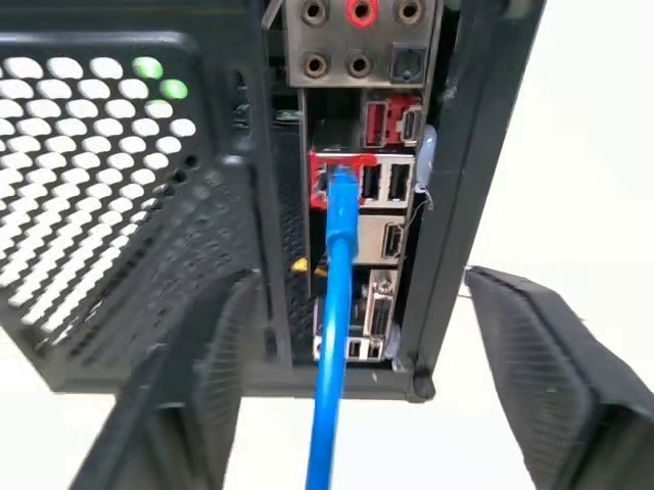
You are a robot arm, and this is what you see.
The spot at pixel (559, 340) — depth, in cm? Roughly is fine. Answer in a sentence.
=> Relative to the camera, the spot at pixel (559, 340) sits at a depth of 7 cm.
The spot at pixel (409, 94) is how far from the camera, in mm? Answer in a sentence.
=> The spot at pixel (409, 94) has a depth from the camera of 117 mm.
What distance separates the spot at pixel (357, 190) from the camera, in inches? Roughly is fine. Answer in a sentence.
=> The distance from the camera to the spot at pixel (357, 190) is 5 in.
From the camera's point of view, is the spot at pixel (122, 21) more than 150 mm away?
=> Nope
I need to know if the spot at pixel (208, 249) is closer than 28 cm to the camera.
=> Yep
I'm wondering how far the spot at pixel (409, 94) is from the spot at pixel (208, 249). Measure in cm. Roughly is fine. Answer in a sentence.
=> The spot at pixel (208, 249) and the spot at pixel (409, 94) are 9 cm apart.
